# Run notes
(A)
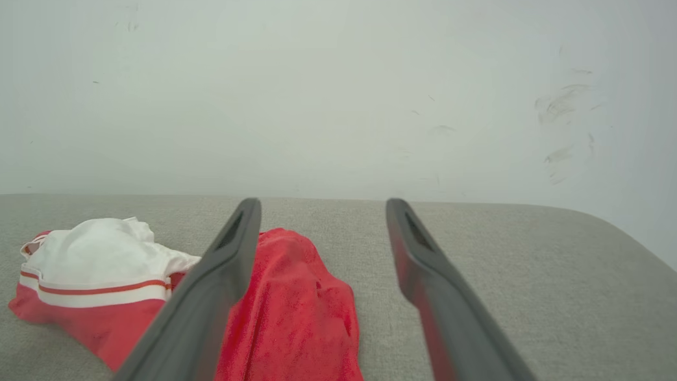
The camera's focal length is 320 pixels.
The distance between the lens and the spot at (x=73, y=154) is 24.9 inches.
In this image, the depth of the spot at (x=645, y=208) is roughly 24.1 inches.
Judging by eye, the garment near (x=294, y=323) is 7.7 inches from the camera.
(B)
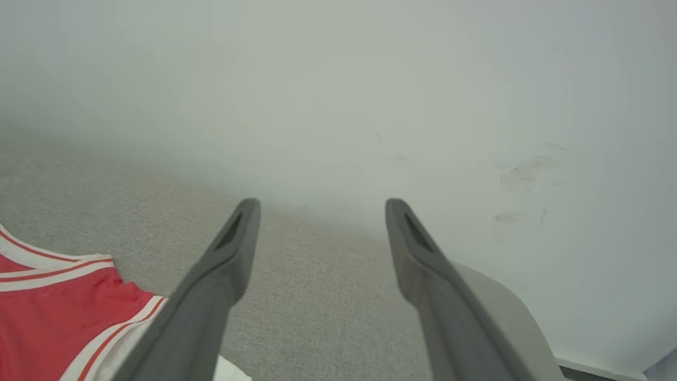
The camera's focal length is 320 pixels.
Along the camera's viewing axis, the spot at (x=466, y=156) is 20.8 inches out.
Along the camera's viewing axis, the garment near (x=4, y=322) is 8.0 inches out.
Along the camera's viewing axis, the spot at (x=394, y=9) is 17.4 inches out.
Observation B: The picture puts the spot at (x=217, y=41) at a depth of 18.9 inches.
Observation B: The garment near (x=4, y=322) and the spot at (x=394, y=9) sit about 20.8 inches from each other.
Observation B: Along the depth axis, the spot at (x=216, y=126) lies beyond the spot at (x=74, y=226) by 9.5 inches.
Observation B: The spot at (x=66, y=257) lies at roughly 10.8 inches from the camera.
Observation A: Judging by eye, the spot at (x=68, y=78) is 22.2 inches from the camera.
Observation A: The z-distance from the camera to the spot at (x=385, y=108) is 22.2 inches.
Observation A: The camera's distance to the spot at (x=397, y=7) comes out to 19.6 inches.
